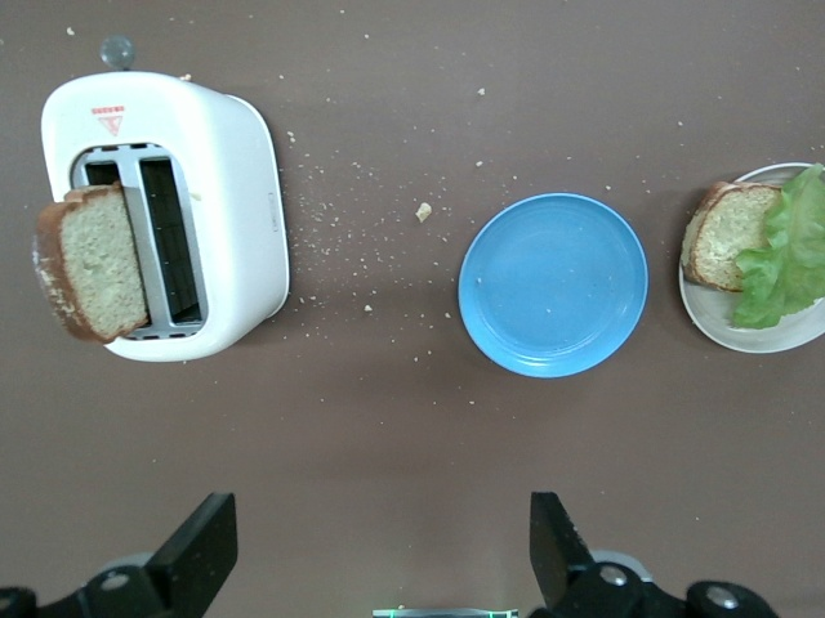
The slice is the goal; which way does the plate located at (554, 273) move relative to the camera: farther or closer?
closer
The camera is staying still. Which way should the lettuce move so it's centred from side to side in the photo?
left
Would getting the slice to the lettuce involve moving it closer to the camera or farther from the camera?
farther
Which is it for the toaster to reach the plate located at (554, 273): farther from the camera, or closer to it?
farther
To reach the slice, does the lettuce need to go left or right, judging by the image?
left
